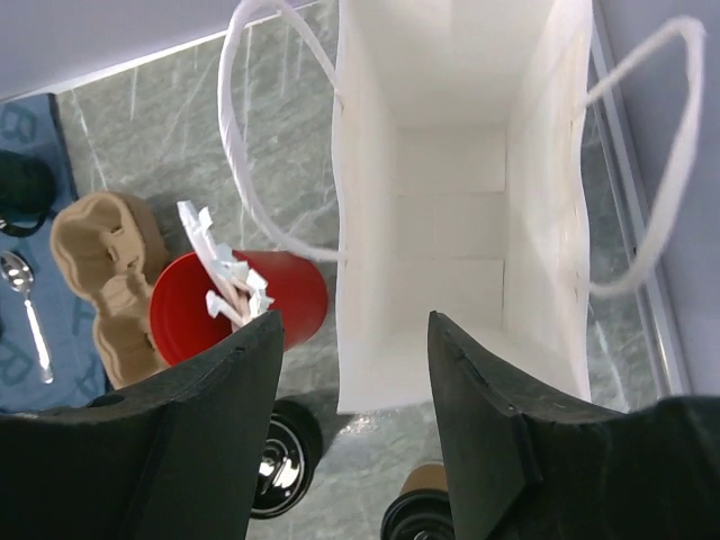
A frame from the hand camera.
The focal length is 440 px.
(1) Is distance camera to pixel (30, 311) smaller than 1200 mm? Answer yes or no.
Solution: yes
(2) the depth at pixel (168, 323)? Tell me briefly.
Solution: Around 365 mm.
(3) Which one is more in the foreground, pixel (386, 421) or pixel (19, 367)? Tell me briefly.
Solution: Pixel (386, 421), it seems.
(4) How far away from the viewer does pixel (187, 57) sit? Answer in a sentence.
Solution: The camera is 508 mm from pixel (187, 57).
(5) Distance of pixel (264, 189) from the lens? Answer in a sentence.
Solution: I'd estimate 494 mm.
(6) Does the gap between the lens and pixel (192, 170) exceed 900 mm? Answer yes or no.
Solution: no
